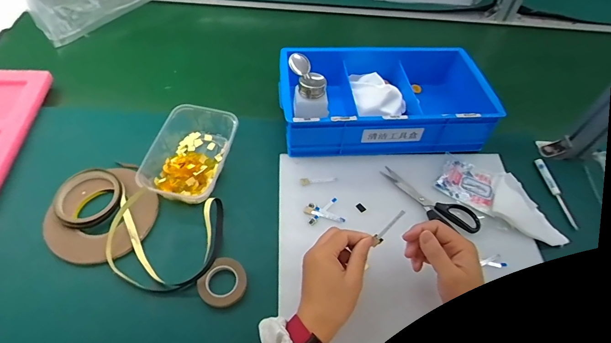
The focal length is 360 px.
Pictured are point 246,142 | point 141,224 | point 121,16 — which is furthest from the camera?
point 121,16

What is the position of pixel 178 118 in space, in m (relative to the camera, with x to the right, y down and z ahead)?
(-0.207, -0.086, 0.580)

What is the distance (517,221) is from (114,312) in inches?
22.40

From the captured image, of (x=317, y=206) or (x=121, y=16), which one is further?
(x=121, y=16)

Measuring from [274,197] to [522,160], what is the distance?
1.347ft

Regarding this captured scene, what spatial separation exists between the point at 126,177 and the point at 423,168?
469 millimetres

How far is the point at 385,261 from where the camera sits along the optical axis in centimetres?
47.9

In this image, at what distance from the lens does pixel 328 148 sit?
577 mm

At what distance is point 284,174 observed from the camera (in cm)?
56.8

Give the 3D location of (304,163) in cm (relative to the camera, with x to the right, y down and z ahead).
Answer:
(-0.1, -1.4, 57.3)

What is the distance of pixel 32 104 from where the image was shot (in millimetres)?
612

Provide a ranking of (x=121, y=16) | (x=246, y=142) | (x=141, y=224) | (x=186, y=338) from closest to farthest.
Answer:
1. (x=186, y=338)
2. (x=141, y=224)
3. (x=246, y=142)
4. (x=121, y=16)

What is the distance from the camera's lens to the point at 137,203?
20.49 inches

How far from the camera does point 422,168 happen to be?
1.906 feet

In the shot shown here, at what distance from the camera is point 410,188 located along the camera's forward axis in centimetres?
55.3

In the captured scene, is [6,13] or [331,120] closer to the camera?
[331,120]

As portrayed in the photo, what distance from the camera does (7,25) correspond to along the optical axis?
30.35 inches

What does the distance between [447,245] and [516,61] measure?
0.730m

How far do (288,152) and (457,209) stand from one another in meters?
0.273

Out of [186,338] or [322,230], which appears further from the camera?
[322,230]

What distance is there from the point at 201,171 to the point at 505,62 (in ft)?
2.742

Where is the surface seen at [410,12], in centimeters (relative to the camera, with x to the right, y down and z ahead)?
(23.5, -35.5, 79.6)

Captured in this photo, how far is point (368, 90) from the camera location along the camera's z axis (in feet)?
2.020
